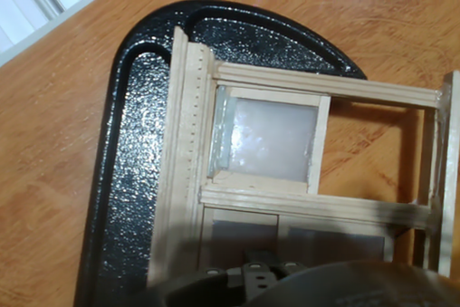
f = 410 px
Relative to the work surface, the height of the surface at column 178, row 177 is 33 mm.
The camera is 236 mm above the work surface.
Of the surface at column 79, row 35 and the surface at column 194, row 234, the surface at column 79, row 35 is lower.
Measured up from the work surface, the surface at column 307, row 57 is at 18 mm.
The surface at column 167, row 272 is 30 mm above the work surface.
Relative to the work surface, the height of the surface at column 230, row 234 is 21 mm.
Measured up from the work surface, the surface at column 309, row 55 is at 18 mm.
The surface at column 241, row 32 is 16 mm above the work surface.
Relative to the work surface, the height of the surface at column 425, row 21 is 0 mm.
